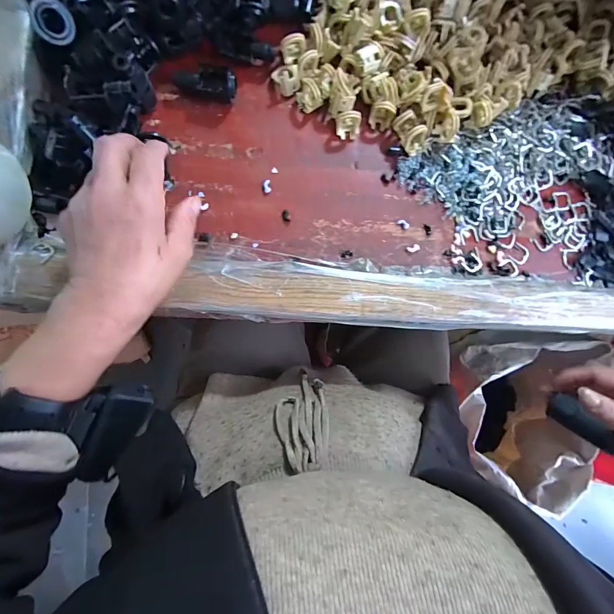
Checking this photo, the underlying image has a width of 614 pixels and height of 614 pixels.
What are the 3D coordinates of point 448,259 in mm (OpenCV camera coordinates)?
(139, -48, 335)

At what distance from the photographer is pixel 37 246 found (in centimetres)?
28.0

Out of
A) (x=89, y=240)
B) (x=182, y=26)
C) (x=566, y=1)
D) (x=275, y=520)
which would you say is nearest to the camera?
(x=275, y=520)

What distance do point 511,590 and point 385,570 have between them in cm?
5.3

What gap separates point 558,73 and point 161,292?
0.424m

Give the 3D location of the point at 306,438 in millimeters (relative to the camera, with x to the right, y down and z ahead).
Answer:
(-1, 104, 266)

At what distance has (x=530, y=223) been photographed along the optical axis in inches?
13.63

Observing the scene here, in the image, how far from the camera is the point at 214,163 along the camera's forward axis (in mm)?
314

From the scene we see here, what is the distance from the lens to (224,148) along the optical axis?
315 millimetres

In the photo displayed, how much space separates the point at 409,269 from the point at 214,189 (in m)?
0.199

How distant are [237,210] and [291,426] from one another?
19.7 cm

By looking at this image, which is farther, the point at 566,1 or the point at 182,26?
the point at 566,1

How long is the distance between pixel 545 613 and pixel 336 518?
0.291 feet

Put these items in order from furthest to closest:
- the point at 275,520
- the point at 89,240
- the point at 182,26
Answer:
the point at 182,26, the point at 89,240, the point at 275,520

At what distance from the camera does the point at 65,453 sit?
20.4 centimetres

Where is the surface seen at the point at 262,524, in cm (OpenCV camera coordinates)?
(-2.0, 9.7, 15.0)

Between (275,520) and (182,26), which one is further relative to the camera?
(182,26)

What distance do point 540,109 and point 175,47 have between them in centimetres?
35.3

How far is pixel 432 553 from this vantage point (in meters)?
0.147

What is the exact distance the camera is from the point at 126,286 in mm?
206

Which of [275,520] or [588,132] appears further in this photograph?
[588,132]

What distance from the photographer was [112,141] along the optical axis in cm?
21.8

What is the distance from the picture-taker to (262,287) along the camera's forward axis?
29.6 cm
